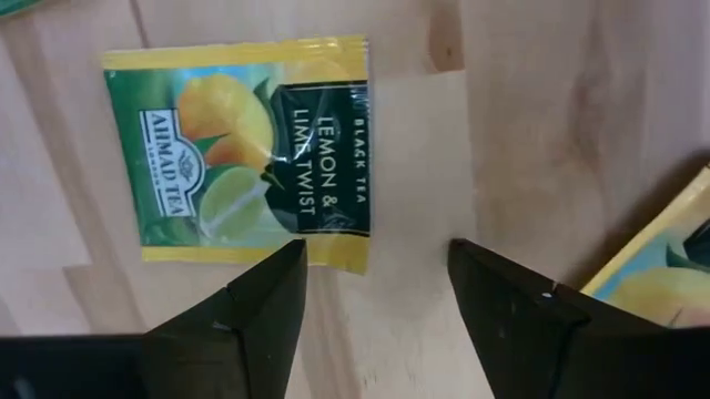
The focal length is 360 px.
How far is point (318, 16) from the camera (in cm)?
8.9
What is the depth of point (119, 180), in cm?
11.1
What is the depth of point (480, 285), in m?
0.088
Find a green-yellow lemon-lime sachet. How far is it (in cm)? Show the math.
Location: (242, 115)
Edges: (126, 164), (369, 154)
Size in pixels = √((369 − 126)² + (164 − 154)²) = 243 px
Actual size ≈ 7.2 cm
Distance from the camera = focal length × actual size / size in pixels = 360 × 7.2 / 243 = 10.7 cm
